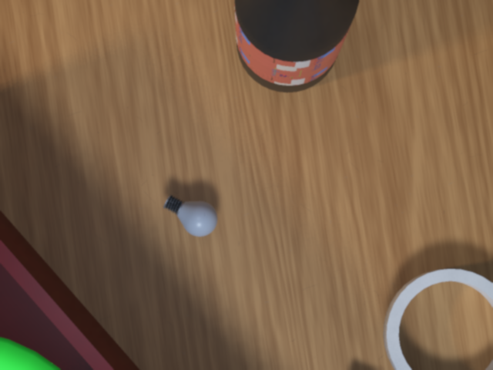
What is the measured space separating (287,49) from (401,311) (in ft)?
0.806

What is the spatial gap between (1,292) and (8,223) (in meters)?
0.053

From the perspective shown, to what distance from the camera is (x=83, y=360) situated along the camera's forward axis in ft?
3.293

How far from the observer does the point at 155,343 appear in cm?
100.7

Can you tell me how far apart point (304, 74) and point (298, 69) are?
1.09 inches

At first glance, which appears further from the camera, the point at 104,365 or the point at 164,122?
the point at 164,122

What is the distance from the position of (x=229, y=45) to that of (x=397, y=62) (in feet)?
0.406

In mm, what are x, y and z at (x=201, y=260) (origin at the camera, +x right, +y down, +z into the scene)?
(-33, 55, 1011)

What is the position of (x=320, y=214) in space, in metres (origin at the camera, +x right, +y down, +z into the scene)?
(0.054, 0.022, 1.013)

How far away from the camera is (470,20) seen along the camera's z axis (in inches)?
40.24

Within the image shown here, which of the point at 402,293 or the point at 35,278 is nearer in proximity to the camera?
the point at 35,278

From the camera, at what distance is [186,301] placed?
1.009 m

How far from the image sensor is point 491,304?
3.298ft

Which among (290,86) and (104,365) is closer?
(104,365)

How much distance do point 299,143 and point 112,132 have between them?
0.137 metres

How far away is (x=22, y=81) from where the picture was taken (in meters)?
1.019

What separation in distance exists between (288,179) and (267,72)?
10.4cm

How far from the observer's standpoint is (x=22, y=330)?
100.5 cm

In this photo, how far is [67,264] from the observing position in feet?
3.317

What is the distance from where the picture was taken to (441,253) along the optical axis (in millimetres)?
1012

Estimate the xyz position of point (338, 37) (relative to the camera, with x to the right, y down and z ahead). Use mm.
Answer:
(55, -89, 833)
